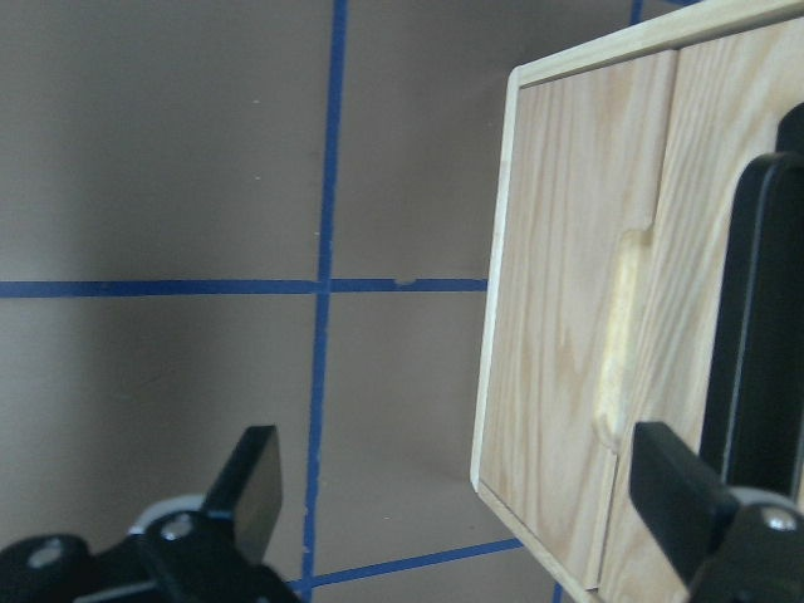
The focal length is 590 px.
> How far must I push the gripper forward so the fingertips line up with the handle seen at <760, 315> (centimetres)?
Approx. 6.3 cm
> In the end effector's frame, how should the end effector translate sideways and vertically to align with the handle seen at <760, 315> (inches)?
Right 4.5 in, then up 0.8 in
